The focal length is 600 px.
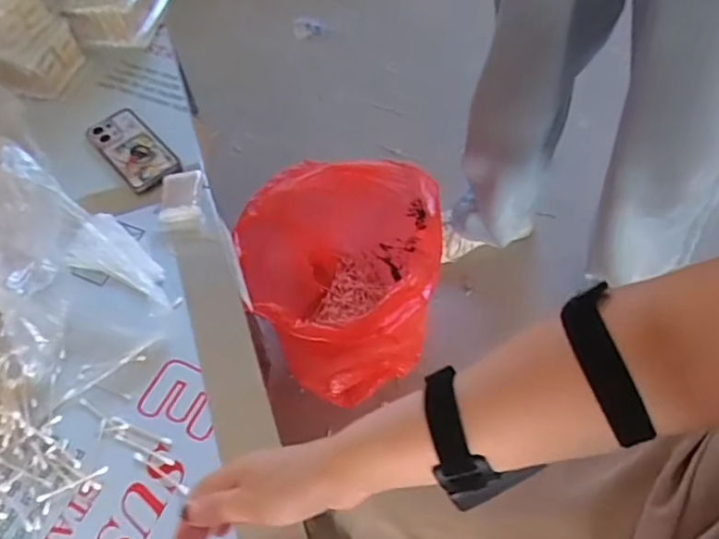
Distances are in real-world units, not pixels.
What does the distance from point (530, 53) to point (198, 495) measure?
2.151 feet

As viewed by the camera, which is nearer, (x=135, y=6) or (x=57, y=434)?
(x=57, y=434)

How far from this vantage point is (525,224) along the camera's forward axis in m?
1.16

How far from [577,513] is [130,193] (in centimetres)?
66.5

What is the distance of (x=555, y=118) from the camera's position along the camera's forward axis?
2.926 feet

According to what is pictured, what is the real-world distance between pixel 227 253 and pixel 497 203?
0.51m

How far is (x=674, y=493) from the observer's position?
1.429 feet

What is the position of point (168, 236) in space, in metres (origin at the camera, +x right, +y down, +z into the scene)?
(-0.247, -0.042, 0.764)

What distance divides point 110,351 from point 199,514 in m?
0.32

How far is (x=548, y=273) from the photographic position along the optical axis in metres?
1.19

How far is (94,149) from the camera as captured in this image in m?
0.86

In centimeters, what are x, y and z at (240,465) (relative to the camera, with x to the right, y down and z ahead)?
(-8.4, 13.8, 41.8)

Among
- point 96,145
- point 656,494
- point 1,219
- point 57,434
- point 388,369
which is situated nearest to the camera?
point 656,494

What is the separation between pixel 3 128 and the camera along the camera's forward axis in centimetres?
79.4

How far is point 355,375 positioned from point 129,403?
468mm

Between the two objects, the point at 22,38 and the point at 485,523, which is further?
the point at 22,38

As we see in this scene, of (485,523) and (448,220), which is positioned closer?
(485,523)

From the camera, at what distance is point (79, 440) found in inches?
24.23

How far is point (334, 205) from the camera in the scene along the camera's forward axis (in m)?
1.09

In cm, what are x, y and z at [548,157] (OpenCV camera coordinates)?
(30.8, -18.3, 98.6)

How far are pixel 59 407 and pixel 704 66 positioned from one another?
0.78 meters

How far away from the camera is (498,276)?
3.957 ft

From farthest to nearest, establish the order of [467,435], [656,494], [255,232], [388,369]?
1. [255,232]
2. [388,369]
3. [656,494]
4. [467,435]
